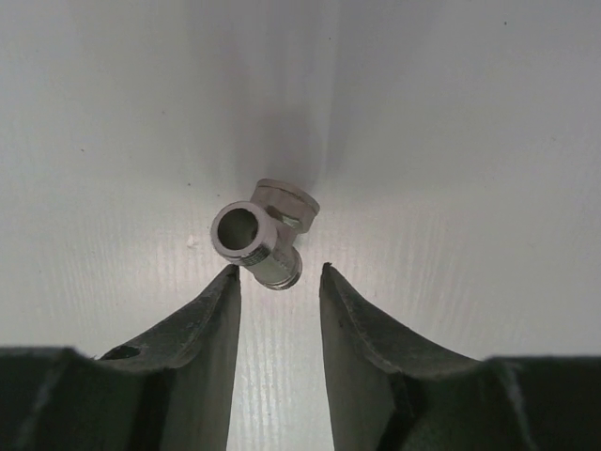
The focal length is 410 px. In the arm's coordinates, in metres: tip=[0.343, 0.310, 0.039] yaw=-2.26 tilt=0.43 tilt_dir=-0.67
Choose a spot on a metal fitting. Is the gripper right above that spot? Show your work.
Metal fitting: at (257, 225)
Going straight down, the gripper lands at: (280, 271)
Gap right in the picture ≈ -0.007 m
Gap up in the picture ≈ 0.027 m
Picture right, in the arm's axes = (cos(yaw), sin(yaw)) = (cos(-2.26), sin(-2.26)) = (-0.636, -0.772)
Picture up, in the arm's axes = (-sin(yaw), cos(yaw)) = (0.772, -0.636)
Move = gap right · picture right + gap up · picture up = -0.007 · (-0.636, -0.772) + 0.027 · (0.772, -0.636) = (0.025, -0.012) m
New position = tip + move = (0.343, 0.310) + (0.025, -0.012) = (0.368, 0.298) m
Distance to move = √(0.025² + (-0.012)²) = 0.028 m
Lined up (within 0.02 m)? 0.028 ≥ 0.02, so no
